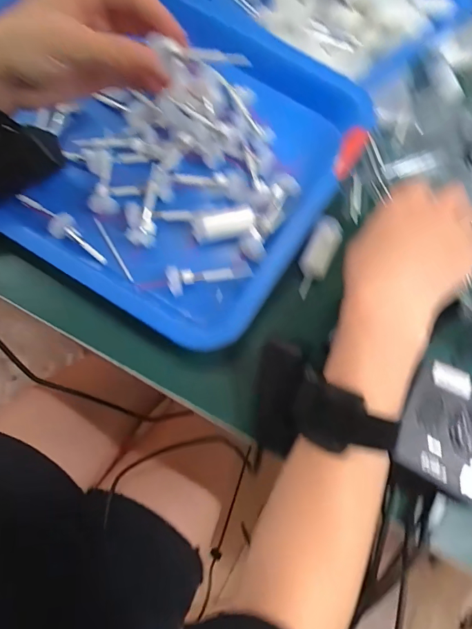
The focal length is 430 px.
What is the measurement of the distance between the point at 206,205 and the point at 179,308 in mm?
98

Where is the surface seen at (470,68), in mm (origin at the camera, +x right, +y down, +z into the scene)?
(250, -262, 455)

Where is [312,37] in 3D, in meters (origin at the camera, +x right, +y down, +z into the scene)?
(0.069, -0.248, 0.383)

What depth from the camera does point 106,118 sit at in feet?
1.204

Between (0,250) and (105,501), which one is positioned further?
(105,501)

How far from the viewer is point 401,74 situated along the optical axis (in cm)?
41.6

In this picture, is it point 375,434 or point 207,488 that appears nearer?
point 375,434

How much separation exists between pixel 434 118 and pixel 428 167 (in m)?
0.089

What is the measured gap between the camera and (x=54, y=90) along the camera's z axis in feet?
0.885

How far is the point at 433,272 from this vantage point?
242mm

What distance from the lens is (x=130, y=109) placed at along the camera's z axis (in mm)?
357

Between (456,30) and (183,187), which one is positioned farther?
(456,30)

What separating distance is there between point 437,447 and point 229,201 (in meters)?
0.237

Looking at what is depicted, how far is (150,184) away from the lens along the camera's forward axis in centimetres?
33.8

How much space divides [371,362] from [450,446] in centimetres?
9.5

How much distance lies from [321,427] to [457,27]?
0.453 m

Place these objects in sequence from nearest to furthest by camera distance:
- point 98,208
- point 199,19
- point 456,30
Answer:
point 98,208 → point 199,19 → point 456,30

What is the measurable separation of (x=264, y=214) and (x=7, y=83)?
195mm

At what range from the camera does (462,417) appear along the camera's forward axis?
0.280 metres

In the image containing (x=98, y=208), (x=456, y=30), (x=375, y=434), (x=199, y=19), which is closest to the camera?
(x=375, y=434)

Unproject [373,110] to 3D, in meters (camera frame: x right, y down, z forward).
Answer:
(0.120, -0.179, 0.373)

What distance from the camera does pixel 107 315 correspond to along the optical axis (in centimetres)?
32.9

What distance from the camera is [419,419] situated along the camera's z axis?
10.83 inches
